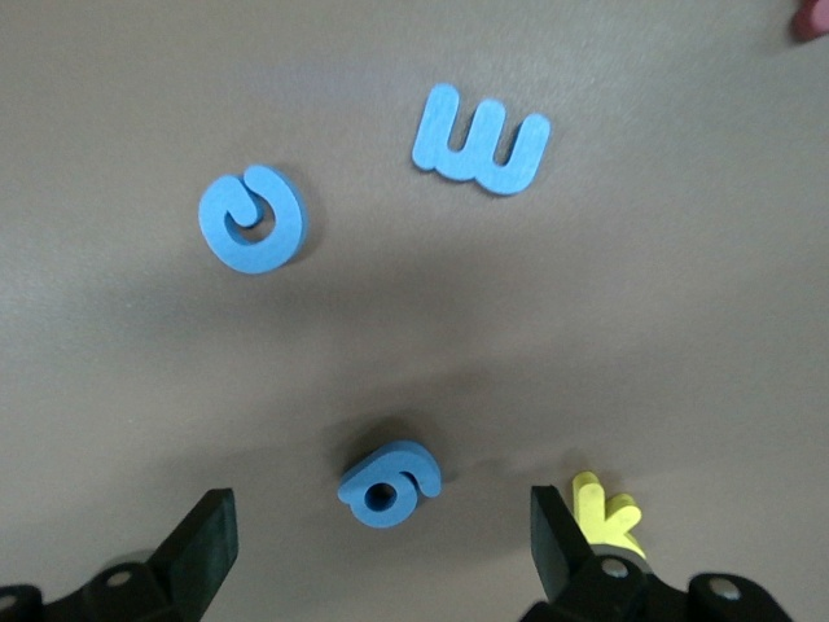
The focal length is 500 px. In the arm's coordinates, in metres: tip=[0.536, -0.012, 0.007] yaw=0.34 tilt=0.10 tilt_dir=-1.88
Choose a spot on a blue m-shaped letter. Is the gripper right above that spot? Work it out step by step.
Blue m-shaped letter: at (482, 141)
Spot straight below the gripper: (385, 489)
Gap right in the image: about 0.030 m
Gap up in the image: about 0.110 m
Image right, in the arm's axes = (cos(yaw), sin(yaw)) = (cos(0.34), sin(0.34)) = (0.943, 0.333)
Image up, in the arm's axes = (-sin(yaw), cos(yaw)) = (-0.333, 0.943)
Move = gap right * image right + gap up * image up = 0.030 * (0.943, 0.333) + 0.110 * (-0.333, 0.943) = (-0.008, 0.114) m
New position = tip + move = (0.536, -0.012) + (-0.008, 0.114) = (0.528, 0.102) m
Length of the move = sqrt((-0.008)^2 + 0.114^2) = 0.114 m
Lined up (within 0.02 m)? 0.114 >= 0.02, so no
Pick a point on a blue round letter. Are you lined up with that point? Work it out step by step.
Blue round letter: at (253, 218)
Spot straight below the gripper: (385, 489)
Gap right in the image: about -0.038 m
Gap up in the image: about 0.090 m
Image right, in the arm's axes = (cos(yaw), sin(yaw)) = (cos(0.34), sin(0.34)) = (0.943, 0.333)
Image up, in the arm's axes = (-sin(yaw), cos(yaw)) = (-0.333, 0.943)
Move = gap right * image right + gap up * image up = -0.038 * (0.943, 0.333) + 0.090 * (-0.333, 0.943) = (-0.066, 0.072) m
New position = tip + move = (0.536, -0.012) + (-0.066, 0.072) = (0.470, 0.060) m
Length of the move = sqrt((-0.066)^2 + 0.072^2) = 0.098 m
Lined up (within 0.02 m)? 0.098 >= 0.02, so no
